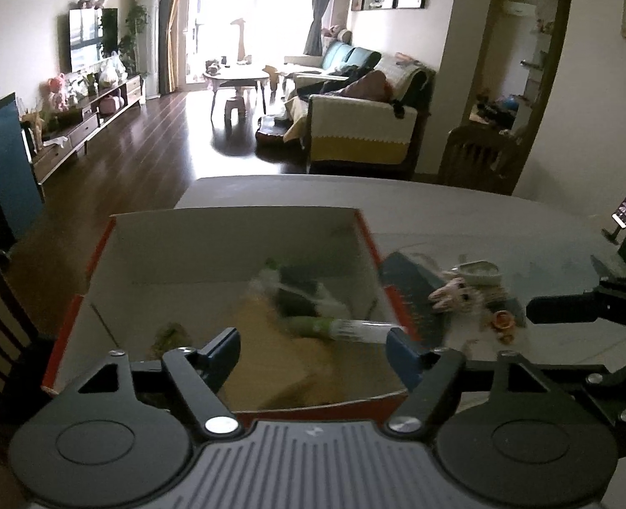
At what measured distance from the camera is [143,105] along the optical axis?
3422 millimetres

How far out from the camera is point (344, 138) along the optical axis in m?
1.864

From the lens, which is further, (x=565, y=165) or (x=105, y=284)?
(x=565, y=165)

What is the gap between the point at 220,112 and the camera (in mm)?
3205

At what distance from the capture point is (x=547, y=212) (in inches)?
25.90

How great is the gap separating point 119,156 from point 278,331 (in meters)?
2.744

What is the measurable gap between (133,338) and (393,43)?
117.67 inches

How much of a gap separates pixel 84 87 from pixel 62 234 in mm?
1875

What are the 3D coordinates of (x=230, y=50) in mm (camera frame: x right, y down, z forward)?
(-1176, -2921, 3667)

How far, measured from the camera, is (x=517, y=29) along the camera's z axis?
283.6 centimetres

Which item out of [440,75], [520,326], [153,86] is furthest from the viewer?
[153,86]

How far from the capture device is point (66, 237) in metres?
1.458

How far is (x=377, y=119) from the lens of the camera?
1787mm

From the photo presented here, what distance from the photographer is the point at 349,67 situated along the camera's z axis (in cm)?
237.1

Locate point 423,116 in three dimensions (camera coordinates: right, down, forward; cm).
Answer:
(75.4, -94.7, 189.6)

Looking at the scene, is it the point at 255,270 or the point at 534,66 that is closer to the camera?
the point at 255,270

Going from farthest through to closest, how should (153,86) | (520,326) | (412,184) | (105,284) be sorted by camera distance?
(153,86), (412,184), (520,326), (105,284)

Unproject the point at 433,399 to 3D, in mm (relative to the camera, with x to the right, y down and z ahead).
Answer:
(30, 36, 67)

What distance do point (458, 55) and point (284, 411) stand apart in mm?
2280

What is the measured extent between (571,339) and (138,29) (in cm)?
466.5

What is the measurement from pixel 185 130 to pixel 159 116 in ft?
2.286

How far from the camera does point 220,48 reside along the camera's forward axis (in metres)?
3.619

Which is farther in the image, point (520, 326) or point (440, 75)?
point (440, 75)
